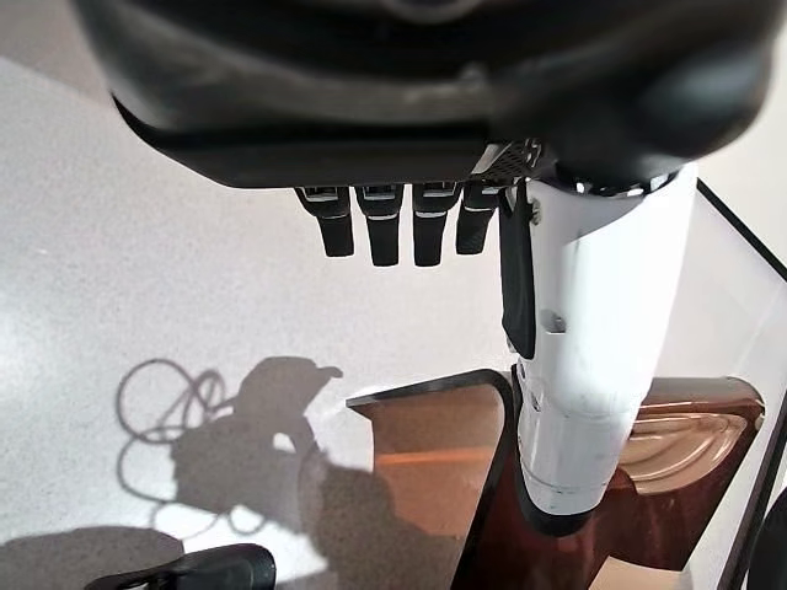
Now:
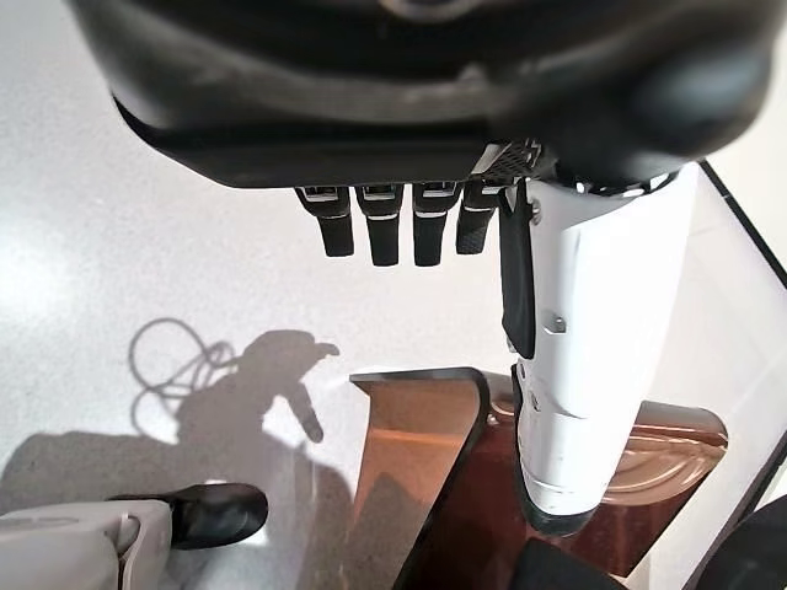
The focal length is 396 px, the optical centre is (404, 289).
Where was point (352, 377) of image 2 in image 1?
[349, 403]
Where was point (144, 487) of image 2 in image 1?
[130, 564]
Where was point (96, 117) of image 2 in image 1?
[33, 161]
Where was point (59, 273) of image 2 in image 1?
[5, 335]
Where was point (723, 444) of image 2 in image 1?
[758, 410]
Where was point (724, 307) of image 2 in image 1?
[708, 276]
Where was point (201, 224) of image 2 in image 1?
[162, 261]
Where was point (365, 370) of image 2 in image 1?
[362, 392]
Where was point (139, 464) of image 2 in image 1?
[120, 538]
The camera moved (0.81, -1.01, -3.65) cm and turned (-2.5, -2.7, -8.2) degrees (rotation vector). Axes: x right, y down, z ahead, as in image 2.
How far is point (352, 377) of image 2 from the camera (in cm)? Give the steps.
Same point in image 1: (349, 403)
Lens distortion: small
With the camera's turn undone = (349, 403) rotated by (2.5, 2.7, 8.2) degrees = (354, 376)
Shift in x = 354 - 352 = 2 px, too small to triangulate
Depth ≈ 57.5 cm
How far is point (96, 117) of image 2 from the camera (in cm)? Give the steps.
Same point in image 1: (33, 161)
Lens distortion: small
With the camera's turn undone = (33, 161) rotated by (2.5, 2.7, 8.2) degrees = (83, 98)
Shift in y = 98 - 117 = -19 px
Pixels from centre = 98 - 289 = -191 px
Depth = (focal length × move down - pixels from centre × move ahead) / shift = (396 × (-1.01) - (-191) × (-3.65)) / (-19) = (-399.96 - 697.15) / (-19) = -1097.11 / (-19) = 57.7 cm
